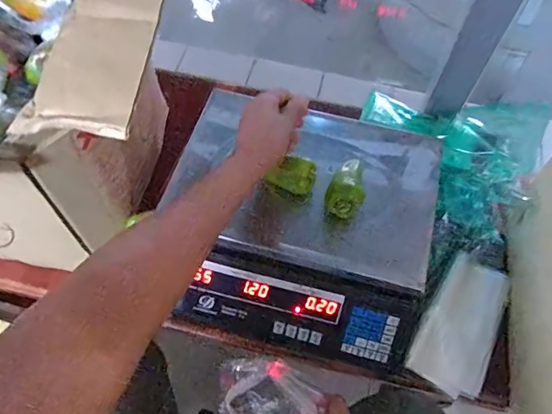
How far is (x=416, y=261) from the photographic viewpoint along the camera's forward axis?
20.74 inches

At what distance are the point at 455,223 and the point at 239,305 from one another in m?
0.338

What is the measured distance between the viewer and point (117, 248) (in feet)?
1.011

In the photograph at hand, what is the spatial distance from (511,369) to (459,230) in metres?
0.196

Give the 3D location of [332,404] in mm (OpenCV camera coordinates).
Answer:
(59, 207, 466)

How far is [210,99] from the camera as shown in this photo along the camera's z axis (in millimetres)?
658

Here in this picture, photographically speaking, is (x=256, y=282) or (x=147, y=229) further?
(x=256, y=282)

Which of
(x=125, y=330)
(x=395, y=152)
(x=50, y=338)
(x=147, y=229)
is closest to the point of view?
(x=50, y=338)

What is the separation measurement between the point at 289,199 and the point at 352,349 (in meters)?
0.204

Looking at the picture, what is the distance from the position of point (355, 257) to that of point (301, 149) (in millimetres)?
158

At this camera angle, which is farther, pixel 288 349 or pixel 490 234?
pixel 490 234

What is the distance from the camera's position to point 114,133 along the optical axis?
36.0 cm

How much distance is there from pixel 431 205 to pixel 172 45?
3.428 ft

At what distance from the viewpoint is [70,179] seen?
1.554ft

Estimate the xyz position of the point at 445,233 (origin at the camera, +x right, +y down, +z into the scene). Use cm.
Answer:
(25.2, 3.9, 65.5)

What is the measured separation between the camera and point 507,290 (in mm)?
621

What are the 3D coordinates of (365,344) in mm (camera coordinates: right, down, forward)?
(111, 171, 550)

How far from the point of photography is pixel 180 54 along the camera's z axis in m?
1.332

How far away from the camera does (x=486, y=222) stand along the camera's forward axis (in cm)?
63.8

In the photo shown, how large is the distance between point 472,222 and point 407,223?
0.485 ft

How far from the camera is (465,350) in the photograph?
579 millimetres

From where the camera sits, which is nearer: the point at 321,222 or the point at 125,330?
the point at 125,330

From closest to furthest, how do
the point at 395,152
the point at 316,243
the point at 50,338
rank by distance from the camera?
the point at 50,338, the point at 316,243, the point at 395,152
